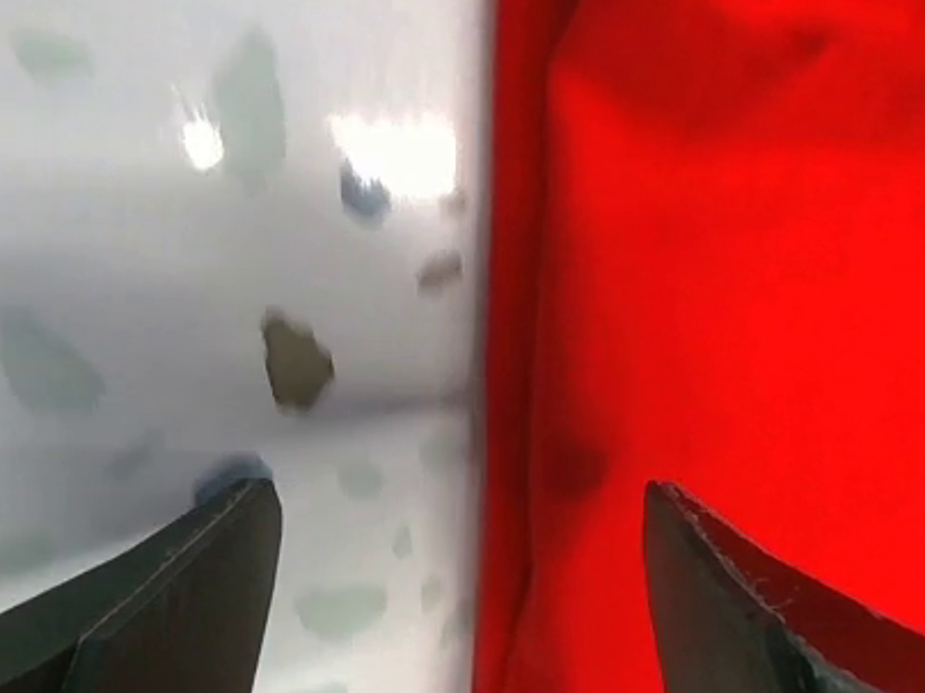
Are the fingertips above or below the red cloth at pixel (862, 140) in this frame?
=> below
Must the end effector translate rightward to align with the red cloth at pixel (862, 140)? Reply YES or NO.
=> YES
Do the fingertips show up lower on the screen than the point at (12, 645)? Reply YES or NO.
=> NO
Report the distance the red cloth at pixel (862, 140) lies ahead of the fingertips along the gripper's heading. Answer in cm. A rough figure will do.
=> 6 centimeters
